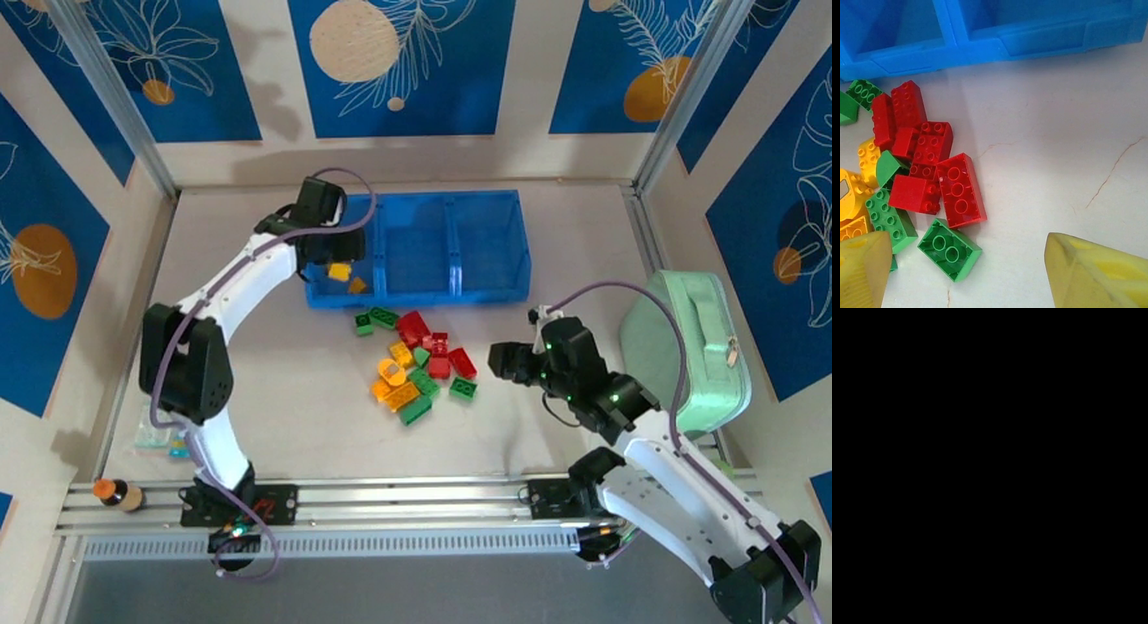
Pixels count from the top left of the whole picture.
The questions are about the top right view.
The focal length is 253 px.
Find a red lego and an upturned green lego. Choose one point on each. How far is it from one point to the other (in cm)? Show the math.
Red lego: pixel (961, 190), depth ≈ 23.5 cm
Upturned green lego: pixel (950, 249), depth ≈ 21.9 cm
Gap across the image ≈ 5.0 cm
Depth gap = 23.5 - 21.9 = 1.6 cm
Straight-line distance = √(gap across the image² + depth gap²) = √(5.0² + 1.6²) = 5.2 cm
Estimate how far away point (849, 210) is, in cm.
26.5
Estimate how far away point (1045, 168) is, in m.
0.227
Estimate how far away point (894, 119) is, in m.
0.291
